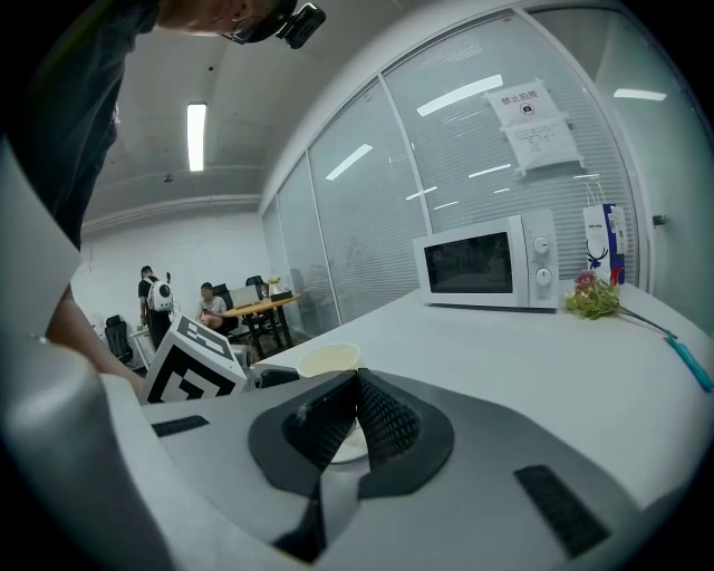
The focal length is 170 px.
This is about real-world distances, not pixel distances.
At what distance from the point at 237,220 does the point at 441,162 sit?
361.0 cm

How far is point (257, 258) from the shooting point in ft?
10.099

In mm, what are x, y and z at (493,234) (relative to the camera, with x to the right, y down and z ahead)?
(350, -138, 356)

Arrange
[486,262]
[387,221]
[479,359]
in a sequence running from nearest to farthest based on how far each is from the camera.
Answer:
[479,359] → [486,262] → [387,221]

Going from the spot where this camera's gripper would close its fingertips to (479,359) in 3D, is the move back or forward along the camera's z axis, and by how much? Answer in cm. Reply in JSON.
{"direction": "forward", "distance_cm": 14.0}

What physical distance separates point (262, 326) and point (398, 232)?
8.381 ft

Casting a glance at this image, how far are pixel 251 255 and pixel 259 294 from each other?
103.5cm

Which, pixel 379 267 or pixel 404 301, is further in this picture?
pixel 379 267

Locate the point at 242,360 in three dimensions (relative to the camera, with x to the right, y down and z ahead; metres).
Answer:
(-0.117, 0.074, 0.145)

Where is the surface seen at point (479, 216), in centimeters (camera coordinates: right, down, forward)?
(58.1, -34.3, 67.3)

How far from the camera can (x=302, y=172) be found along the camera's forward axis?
163.6cm

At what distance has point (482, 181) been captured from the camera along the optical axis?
609 mm

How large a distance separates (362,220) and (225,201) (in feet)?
9.509

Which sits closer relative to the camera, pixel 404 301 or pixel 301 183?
pixel 404 301

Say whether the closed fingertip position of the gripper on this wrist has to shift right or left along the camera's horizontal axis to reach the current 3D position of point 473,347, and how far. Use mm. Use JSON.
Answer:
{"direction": "right", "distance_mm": 235}

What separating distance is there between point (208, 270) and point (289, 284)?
167.4 cm

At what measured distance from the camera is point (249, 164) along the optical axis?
2596 mm

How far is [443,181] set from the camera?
0.740 meters

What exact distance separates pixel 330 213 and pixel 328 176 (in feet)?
1.129

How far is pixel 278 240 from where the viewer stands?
2.551 metres

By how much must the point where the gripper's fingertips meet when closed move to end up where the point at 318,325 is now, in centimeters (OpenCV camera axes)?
(-51.5, 43.6, 207.5)

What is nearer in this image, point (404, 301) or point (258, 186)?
point (404, 301)

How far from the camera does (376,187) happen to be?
1046 millimetres

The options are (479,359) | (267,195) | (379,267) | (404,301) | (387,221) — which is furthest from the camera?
(267,195)

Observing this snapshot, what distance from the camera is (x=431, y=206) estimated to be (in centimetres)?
82.6

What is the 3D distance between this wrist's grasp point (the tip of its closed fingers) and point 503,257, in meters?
0.469

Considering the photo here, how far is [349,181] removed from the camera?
1197 mm
